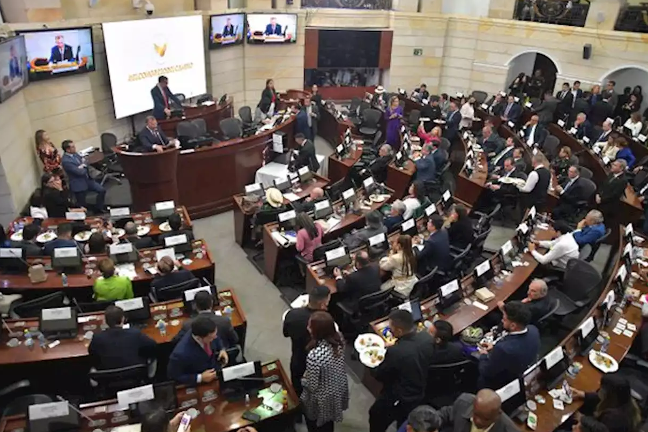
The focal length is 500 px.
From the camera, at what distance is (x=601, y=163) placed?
10404 mm

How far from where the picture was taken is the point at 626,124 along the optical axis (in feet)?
39.8

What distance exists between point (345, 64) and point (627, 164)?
10263 millimetres

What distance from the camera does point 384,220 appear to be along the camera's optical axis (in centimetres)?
796

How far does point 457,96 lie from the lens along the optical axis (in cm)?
1526

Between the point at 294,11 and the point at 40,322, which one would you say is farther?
the point at 294,11

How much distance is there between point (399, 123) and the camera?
12.6 metres

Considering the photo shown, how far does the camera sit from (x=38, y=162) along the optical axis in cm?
932

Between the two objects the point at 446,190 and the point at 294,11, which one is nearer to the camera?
the point at 446,190

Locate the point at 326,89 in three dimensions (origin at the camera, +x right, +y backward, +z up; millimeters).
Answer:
(101, -18325, 4649)

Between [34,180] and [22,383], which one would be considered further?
[34,180]

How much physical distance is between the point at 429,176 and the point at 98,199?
6183 mm

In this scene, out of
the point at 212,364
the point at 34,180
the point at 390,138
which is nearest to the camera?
the point at 212,364

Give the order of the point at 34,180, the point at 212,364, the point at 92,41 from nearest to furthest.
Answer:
the point at 212,364 < the point at 34,180 < the point at 92,41

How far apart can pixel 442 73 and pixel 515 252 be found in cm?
1288

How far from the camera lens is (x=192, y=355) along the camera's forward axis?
4.52 metres

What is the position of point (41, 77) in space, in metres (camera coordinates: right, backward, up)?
(-5.50, -9.72, 2.68)

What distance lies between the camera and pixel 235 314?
5613 millimetres

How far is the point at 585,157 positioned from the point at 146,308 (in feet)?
32.7

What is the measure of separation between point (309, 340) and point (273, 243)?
2.99 metres

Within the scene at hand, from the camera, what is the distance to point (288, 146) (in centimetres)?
1185

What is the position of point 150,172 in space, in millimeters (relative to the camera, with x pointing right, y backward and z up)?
(-2972, -8572, 741)

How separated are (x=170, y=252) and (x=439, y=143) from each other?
659 cm
